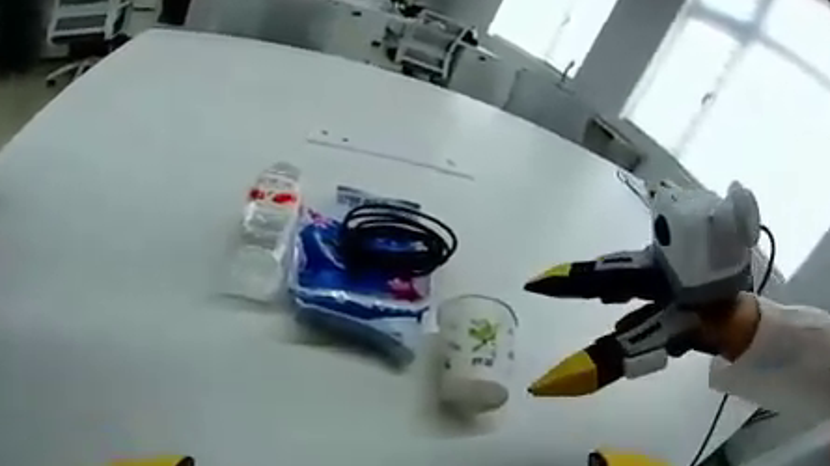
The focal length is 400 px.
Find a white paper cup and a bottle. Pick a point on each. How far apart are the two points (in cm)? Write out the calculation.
White paper cup: at (478, 327), depth ≈ 30.7 cm
Bottle: at (275, 198), depth ≈ 32.7 cm
Gap in the image plane ≈ 20.2 cm
Depth gap = 32.7 - 30.7 = 2.0 cm
Total distance = √(gap in the image plane² + depth gap²) = √(20.2² + 2.0²) = 20.3 cm
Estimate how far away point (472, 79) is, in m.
3.17
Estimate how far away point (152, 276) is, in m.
0.29
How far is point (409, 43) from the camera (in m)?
2.85
